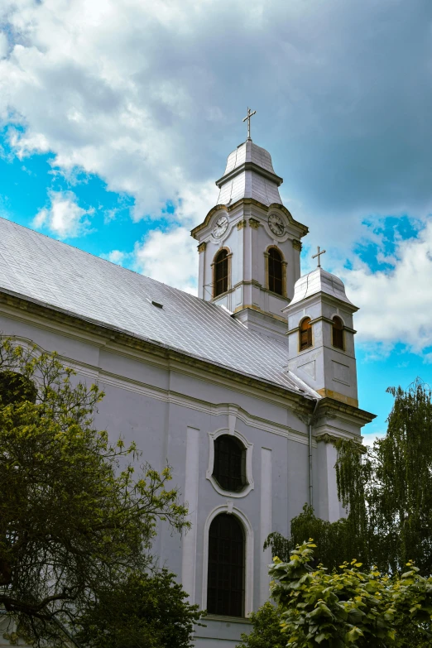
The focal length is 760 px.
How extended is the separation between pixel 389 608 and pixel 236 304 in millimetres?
22768

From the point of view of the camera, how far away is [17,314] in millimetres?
18625

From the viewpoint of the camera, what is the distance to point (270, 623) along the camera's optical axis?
52.1ft

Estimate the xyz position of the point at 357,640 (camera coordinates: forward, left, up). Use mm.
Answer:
(9531, -1769, -3974)

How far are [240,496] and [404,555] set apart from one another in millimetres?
6119

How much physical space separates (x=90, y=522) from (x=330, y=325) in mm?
17592

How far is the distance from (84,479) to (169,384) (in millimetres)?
10217

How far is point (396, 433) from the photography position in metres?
18.0

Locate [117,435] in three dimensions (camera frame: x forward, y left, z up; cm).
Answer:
(1959, 253, -288)

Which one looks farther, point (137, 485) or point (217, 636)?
point (217, 636)

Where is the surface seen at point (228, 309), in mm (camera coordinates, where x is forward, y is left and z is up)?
(32688, -516, 640)

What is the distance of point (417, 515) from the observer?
1688cm

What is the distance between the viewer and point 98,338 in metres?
20.0

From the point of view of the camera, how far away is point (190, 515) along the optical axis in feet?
66.0

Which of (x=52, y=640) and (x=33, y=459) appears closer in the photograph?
(x=33, y=459)

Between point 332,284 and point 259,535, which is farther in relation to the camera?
point 332,284

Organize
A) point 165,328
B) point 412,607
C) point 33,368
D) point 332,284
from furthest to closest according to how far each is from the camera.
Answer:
point 332,284, point 165,328, point 33,368, point 412,607

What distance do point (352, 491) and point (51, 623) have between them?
29.7ft

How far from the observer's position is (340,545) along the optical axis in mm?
18469

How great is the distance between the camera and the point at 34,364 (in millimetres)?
13414

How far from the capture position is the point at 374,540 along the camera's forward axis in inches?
691

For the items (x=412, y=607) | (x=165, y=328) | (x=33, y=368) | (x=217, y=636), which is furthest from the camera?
(x=165, y=328)

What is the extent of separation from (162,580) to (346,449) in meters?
6.71
